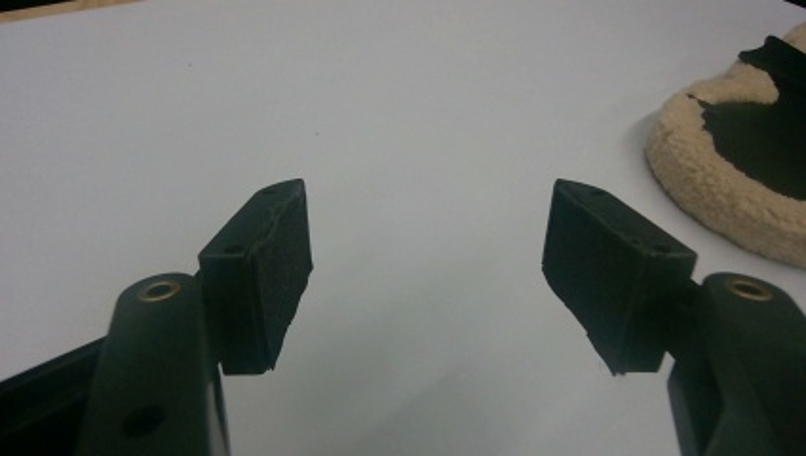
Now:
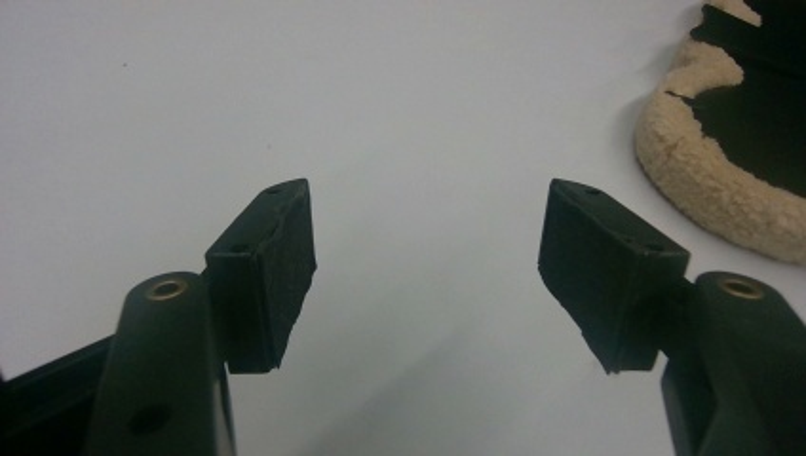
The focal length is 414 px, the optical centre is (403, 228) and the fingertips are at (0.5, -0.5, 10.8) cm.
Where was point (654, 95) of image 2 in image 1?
[672, 98]
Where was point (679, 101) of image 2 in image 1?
[694, 102]
